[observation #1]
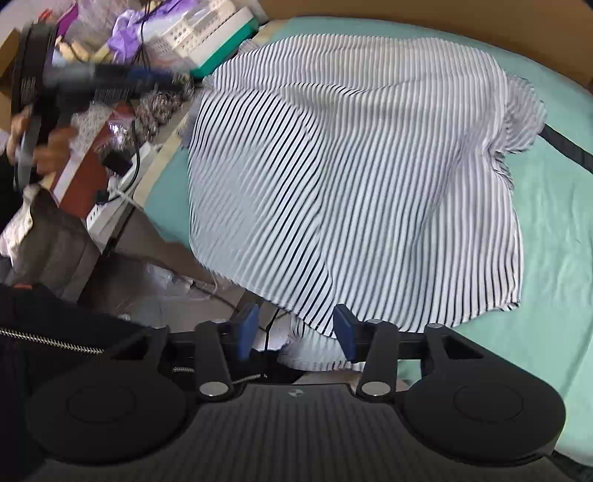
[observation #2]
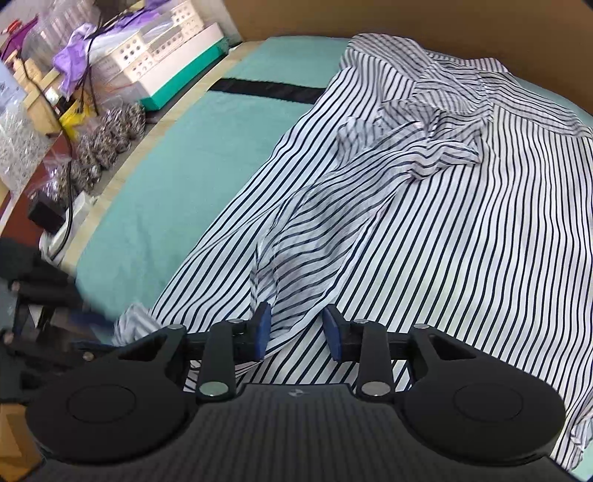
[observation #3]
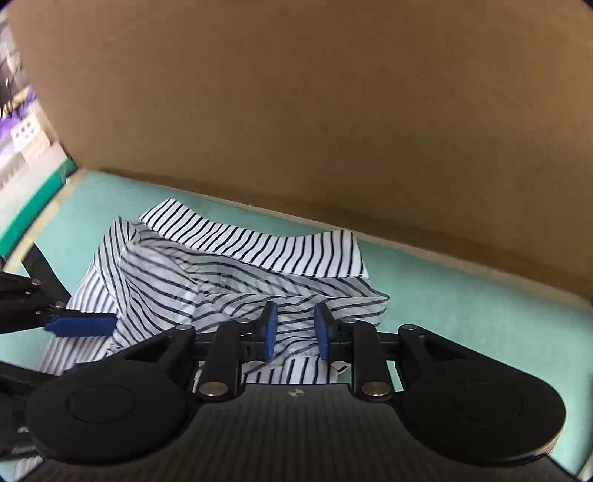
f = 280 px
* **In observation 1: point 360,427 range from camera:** 45 millimetres
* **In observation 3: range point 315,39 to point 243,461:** 157 millimetres
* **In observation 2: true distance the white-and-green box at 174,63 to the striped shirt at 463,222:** 521 millimetres
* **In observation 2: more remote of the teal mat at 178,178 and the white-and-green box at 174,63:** the white-and-green box
